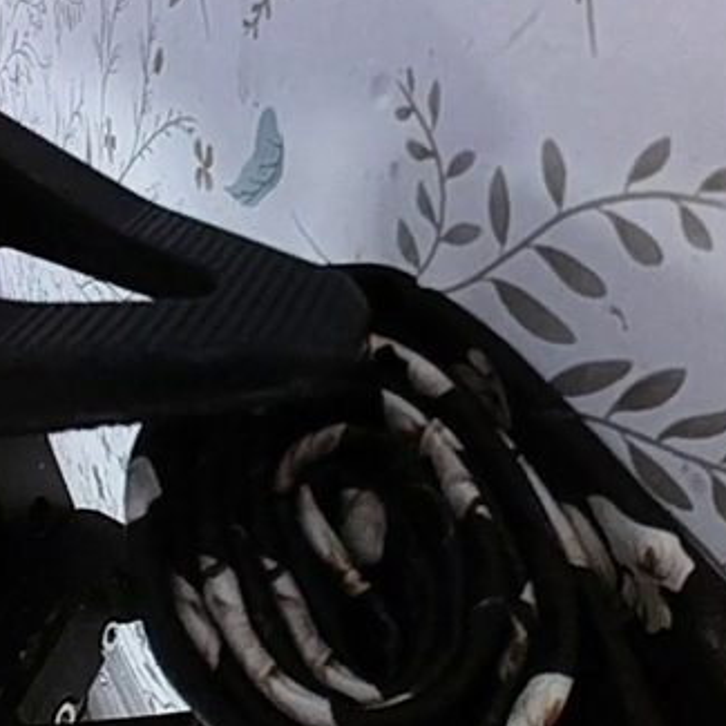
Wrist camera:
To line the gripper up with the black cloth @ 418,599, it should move 0 centimeters right and 3 centimeters up.
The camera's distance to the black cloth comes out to 8 centimeters.
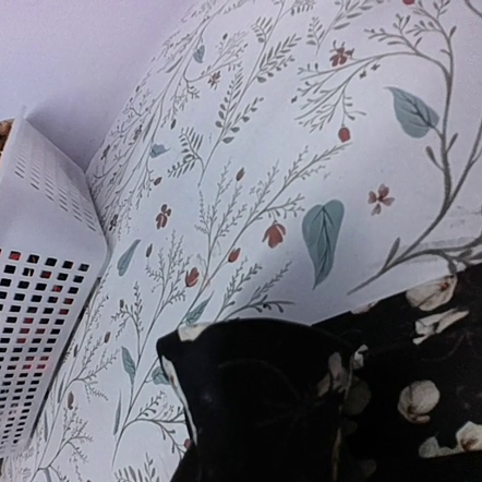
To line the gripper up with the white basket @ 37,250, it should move 15 centimeters left and 0 centimeters up.
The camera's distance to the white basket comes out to 21 centimeters.
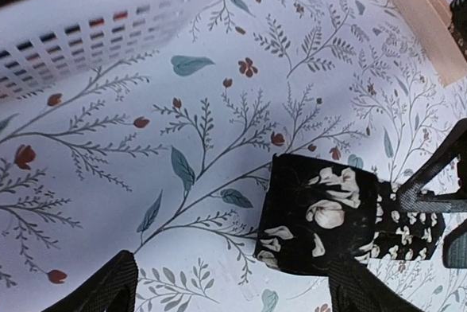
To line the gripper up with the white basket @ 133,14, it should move 4 centimeters left and 9 centimeters up.
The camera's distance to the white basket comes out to 11 centimeters.
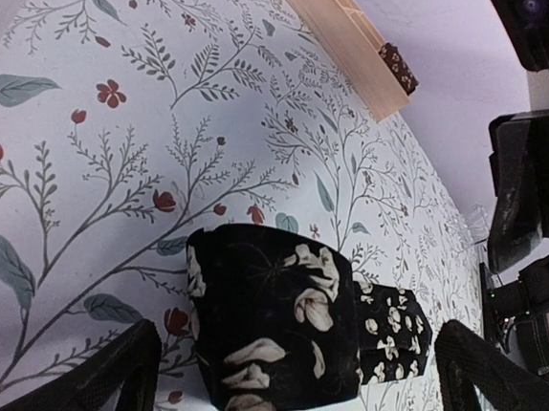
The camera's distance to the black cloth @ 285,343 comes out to 9 centimeters.
